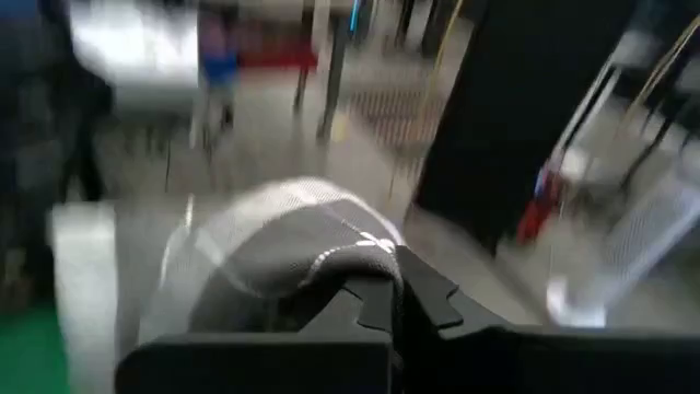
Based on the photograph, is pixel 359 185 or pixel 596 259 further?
pixel 359 185

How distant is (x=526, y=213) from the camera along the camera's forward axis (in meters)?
2.013

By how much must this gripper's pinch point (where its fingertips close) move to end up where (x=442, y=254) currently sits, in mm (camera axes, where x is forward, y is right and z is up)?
(1836, 478, -290)

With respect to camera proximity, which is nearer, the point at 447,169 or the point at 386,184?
the point at 447,169

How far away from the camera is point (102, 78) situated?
0.554m

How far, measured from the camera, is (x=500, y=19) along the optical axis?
1439mm

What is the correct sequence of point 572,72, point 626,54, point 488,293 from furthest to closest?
point 626,54 > point 488,293 > point 572,72

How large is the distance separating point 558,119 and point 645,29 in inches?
48.02

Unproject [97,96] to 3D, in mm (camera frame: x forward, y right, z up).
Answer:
(554, -404, 160)

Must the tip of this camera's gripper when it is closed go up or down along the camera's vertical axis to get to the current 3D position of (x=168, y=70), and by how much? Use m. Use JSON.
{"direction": "up", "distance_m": 0.328}

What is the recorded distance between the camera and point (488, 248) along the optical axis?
2.022 m

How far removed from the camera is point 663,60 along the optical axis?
79.32 inches

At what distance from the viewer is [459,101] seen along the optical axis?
65.91 inches

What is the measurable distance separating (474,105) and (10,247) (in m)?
1.651

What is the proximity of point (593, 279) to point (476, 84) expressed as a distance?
105.7 centimetres

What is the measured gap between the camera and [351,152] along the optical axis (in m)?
2.648

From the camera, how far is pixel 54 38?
478 mm

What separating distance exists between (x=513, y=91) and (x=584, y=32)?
0.322 meters

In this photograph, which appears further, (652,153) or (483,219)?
(652,153)

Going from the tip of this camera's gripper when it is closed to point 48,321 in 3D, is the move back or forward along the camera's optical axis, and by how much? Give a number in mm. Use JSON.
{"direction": "forward", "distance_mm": 381}

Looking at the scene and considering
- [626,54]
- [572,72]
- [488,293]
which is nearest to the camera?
[572,72]

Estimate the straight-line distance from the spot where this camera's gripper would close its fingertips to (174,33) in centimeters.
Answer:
117.3

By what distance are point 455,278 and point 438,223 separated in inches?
15.97

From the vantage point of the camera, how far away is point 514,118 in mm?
1604

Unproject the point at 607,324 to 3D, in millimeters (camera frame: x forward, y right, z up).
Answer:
(1775, 1287, -640)

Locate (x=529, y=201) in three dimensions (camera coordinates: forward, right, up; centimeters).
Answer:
(187.6, 93.8, -2.0)

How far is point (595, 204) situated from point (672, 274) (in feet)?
2.185
